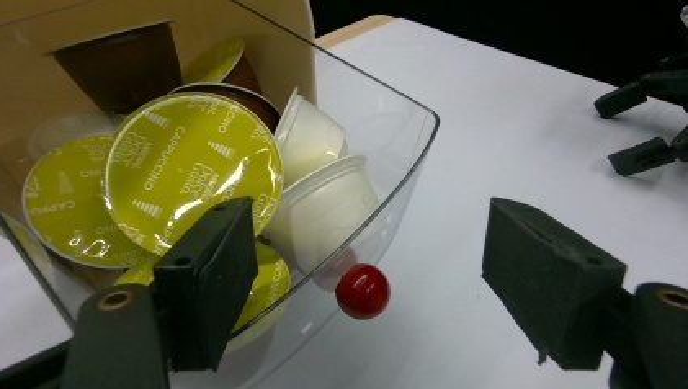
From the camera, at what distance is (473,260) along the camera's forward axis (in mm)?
264

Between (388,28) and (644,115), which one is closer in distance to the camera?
(644,115)

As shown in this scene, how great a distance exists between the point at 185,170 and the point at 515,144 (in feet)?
1.092

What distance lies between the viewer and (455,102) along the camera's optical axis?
1.360 feet

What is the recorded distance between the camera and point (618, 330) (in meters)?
0.063

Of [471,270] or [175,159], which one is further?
[471,270]

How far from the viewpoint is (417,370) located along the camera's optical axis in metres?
0.213

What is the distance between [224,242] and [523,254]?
67 mm

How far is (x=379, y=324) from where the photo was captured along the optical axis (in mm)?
232

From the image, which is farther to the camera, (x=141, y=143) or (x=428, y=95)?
(x=428, y=95)

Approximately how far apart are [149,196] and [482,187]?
28.0 cm

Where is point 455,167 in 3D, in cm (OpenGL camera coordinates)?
(10.5, 2.6, -33.7)

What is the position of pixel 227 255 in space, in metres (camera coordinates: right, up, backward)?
(-0.025, -0.013, -0.077)

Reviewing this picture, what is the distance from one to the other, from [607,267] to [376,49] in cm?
50.4

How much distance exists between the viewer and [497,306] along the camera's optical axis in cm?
23.8

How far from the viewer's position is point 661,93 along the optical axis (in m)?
0.344

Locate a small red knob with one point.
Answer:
(361, 290)

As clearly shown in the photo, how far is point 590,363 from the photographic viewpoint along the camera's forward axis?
2.73 inches
